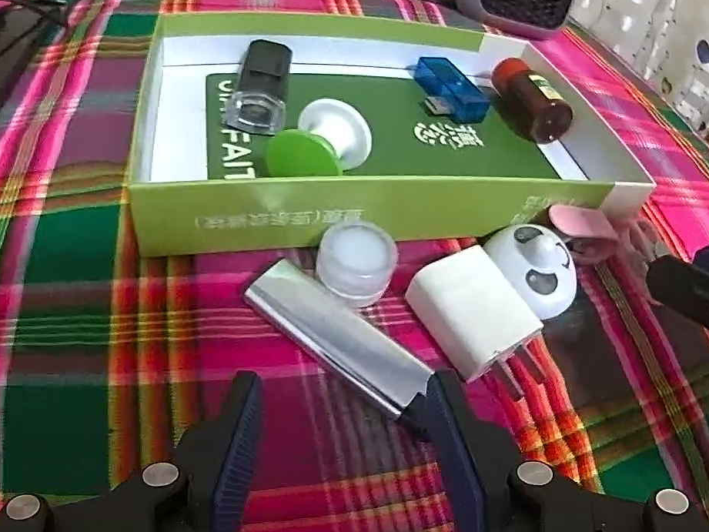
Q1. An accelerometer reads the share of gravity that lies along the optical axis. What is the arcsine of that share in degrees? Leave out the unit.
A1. 50

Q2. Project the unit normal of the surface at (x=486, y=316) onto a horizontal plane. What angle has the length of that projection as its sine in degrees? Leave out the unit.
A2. 1

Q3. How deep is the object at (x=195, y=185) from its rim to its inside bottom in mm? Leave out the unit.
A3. 33

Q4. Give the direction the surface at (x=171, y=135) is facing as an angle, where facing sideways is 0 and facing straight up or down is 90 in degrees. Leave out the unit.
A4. 88

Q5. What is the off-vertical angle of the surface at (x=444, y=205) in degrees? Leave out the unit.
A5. 0

